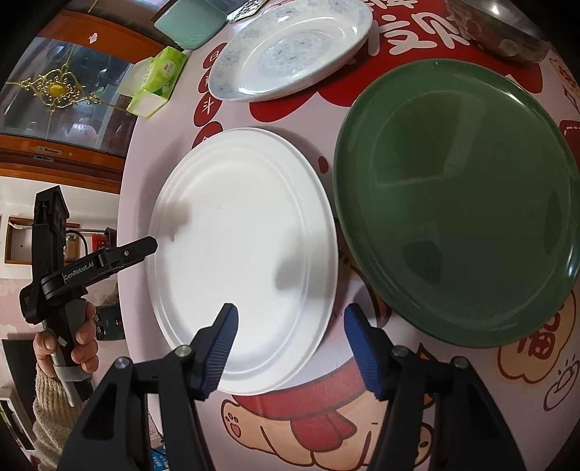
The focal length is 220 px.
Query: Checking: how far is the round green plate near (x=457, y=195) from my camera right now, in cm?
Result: 10 cm.
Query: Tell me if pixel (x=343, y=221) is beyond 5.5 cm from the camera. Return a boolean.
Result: True
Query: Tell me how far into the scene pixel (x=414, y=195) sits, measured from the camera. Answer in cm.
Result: 11 cm.
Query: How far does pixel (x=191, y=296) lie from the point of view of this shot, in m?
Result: 0.20 m.
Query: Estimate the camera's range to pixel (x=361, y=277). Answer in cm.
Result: 13 cm.
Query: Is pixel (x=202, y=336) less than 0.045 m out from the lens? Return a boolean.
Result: False
